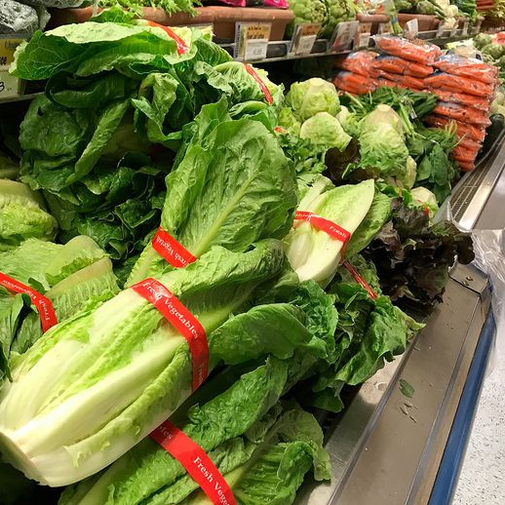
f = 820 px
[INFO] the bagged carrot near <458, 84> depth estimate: 8 feet
